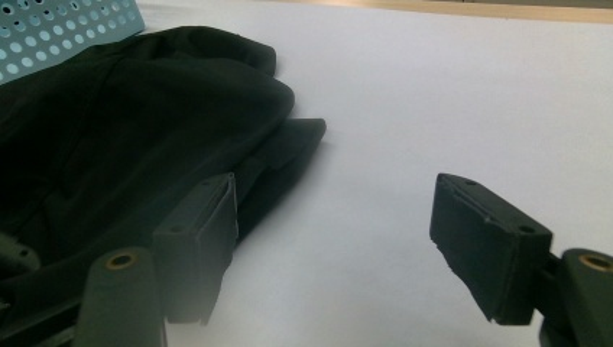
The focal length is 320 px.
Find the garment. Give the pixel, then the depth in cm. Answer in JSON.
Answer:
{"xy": [109, 130], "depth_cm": 21.1}

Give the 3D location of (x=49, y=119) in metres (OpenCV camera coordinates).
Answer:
(-0.170, -0.036, 0.207)

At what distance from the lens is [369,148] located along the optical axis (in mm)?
211

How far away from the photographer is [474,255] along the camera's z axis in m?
0.077

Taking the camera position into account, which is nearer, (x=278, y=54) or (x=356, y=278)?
(x=356, y=278)

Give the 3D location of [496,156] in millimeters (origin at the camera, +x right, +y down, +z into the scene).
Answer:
(117, -10, 192)

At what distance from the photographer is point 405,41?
12.28 inches

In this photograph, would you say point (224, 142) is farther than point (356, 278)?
Yes

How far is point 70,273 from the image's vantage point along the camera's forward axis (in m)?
0.141

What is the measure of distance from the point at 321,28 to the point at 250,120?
200 mm

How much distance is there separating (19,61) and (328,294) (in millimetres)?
391

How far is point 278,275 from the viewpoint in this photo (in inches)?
6.16

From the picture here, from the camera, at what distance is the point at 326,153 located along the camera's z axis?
0.212m

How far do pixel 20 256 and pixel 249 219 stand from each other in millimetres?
116

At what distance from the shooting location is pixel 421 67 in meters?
0.274

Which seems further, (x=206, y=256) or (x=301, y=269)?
(x=301, y=269)

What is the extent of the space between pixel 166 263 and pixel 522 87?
273mm

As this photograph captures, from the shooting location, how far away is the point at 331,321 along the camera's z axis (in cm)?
13.8
